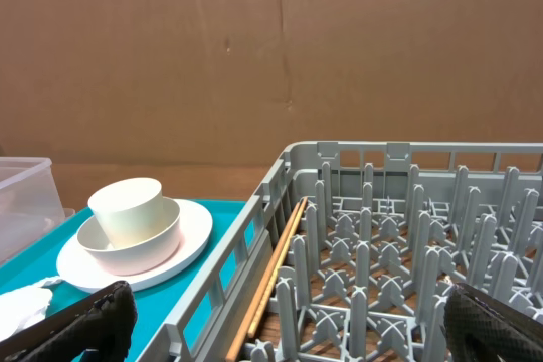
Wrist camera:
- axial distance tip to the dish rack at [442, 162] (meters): 0.346
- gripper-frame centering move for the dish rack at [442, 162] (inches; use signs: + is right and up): [8.2, -3.6]
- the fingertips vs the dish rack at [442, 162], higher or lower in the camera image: lower
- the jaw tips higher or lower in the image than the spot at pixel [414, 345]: higher
